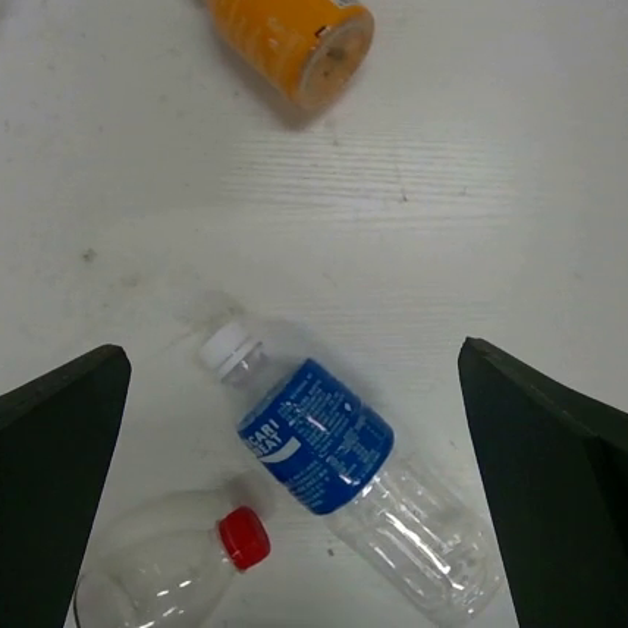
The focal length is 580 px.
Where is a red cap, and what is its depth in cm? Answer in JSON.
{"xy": [242, 533], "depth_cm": 33.1}
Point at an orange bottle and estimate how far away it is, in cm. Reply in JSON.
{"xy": [288, 18], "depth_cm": 29.3}
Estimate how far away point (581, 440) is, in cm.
8.2
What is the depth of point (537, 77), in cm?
36.5
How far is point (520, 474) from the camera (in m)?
0.107
